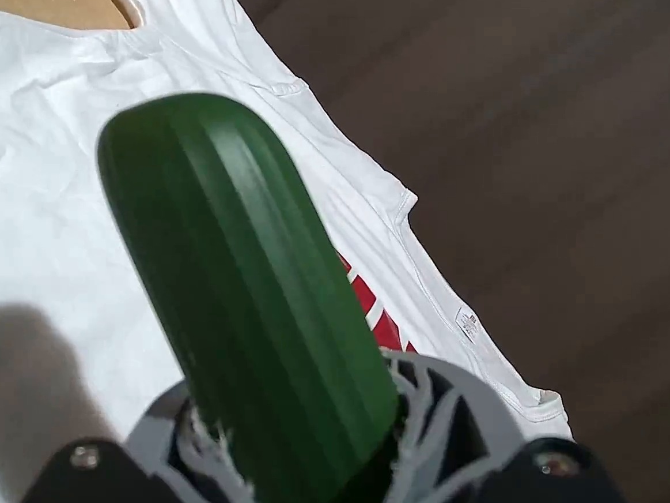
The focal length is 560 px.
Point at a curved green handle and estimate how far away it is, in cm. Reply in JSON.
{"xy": [235, 258], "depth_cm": 8.4}
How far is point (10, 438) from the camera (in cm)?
10.1
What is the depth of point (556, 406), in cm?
44.1
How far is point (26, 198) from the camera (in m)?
0.142
